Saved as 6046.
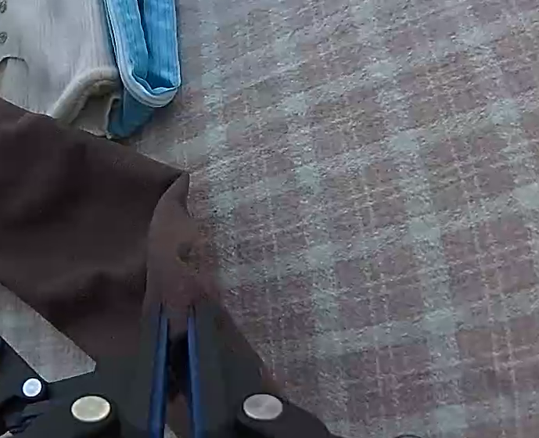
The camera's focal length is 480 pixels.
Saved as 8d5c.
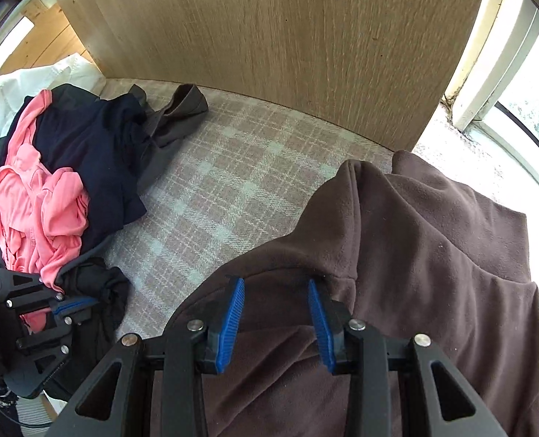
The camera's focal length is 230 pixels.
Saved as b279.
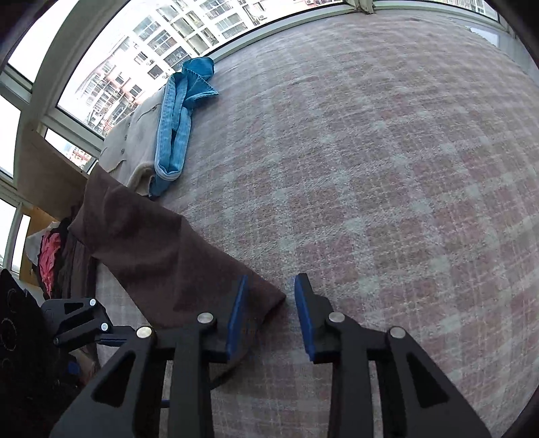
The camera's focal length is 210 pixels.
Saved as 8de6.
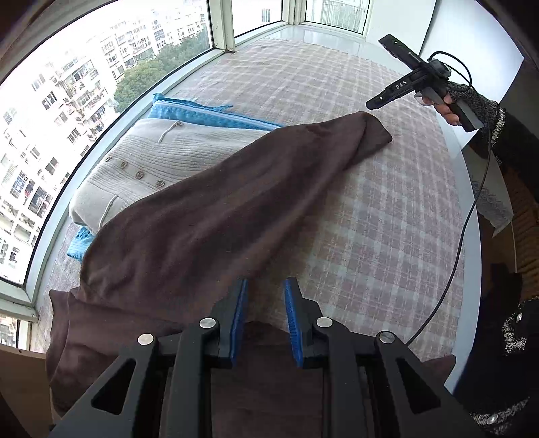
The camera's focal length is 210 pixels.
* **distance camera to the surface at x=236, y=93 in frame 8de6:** 36.9 centimeters
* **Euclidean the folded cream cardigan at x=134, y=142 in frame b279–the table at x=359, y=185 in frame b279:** 32.9 centimeters
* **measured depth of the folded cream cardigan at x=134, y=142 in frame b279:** 26.6 centimeters
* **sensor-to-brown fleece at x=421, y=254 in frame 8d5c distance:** 11.0 centimeters
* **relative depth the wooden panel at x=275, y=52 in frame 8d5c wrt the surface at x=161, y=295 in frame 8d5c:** -2.6 centimeters
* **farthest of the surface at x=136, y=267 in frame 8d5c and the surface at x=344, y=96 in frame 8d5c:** The surface at x=136, y=267 in frame 8d5c
